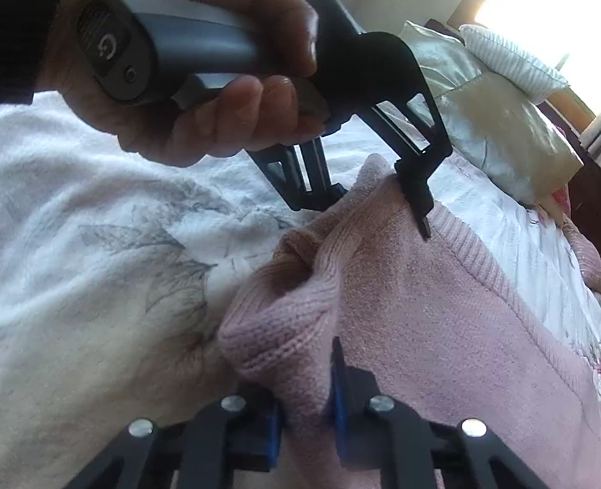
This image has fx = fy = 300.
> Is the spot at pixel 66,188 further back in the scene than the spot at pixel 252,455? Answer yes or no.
yes
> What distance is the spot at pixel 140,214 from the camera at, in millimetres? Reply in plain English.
The depth is 172 mm.
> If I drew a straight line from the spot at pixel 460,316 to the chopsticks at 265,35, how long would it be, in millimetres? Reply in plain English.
The camera can't see the chopsticks from here.
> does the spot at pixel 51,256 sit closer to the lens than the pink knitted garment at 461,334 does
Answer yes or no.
yes
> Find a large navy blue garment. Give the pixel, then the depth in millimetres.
The camera can't see the large navy blue garment from here.
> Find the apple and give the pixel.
I can't see the apple here.
